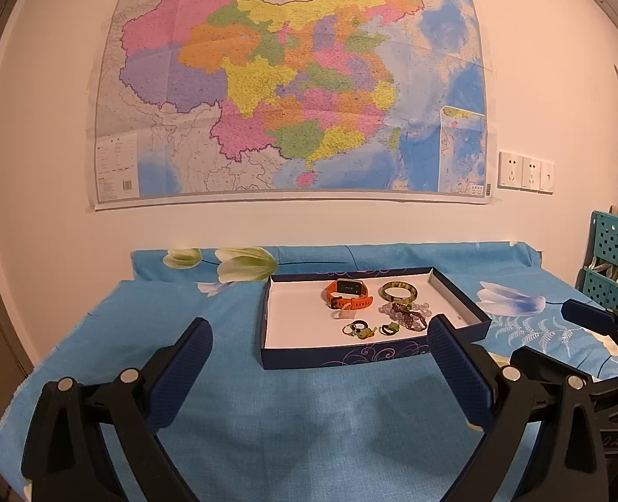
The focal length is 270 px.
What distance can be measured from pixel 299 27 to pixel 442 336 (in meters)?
0.555

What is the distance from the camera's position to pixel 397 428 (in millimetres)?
195

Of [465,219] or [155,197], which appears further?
[465,219]

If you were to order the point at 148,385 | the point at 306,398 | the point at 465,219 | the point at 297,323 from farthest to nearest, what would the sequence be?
1. the point at 465,219
2. the point at 297,323
3. the point at 306,398
4. the point at 148,385

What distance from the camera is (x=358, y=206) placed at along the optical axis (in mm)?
514

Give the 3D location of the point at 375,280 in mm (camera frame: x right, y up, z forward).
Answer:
(115, -52, 453)

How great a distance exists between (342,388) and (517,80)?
0.781m

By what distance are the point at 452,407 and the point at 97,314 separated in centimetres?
51.1

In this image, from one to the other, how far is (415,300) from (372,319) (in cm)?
9.6

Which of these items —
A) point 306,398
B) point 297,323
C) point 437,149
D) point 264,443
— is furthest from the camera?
point 437,149

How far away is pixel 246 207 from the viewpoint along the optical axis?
0.503 meters

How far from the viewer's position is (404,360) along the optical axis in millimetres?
284

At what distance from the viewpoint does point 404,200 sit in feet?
1.686

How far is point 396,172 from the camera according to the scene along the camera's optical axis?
19.41 inches

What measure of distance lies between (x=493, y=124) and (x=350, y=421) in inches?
25.42

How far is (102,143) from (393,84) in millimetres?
640

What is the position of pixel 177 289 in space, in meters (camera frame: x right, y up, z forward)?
(-0.239, -0.070, 0.440)

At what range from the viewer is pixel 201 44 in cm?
38.3

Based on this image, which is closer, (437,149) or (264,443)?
(264,443)

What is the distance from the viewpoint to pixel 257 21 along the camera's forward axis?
37.3 cm

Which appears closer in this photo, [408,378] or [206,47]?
[408,378]

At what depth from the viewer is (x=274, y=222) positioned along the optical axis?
516mm

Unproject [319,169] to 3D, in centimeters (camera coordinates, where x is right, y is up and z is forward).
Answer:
(1.9, 15.2, 48.6)
